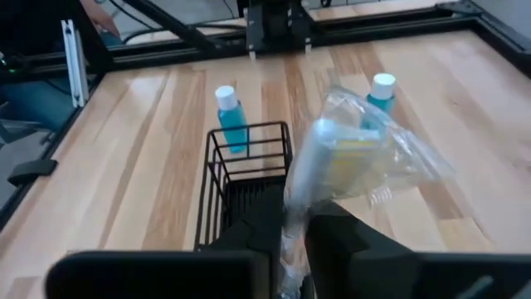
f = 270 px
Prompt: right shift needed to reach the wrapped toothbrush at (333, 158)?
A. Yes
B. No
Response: A

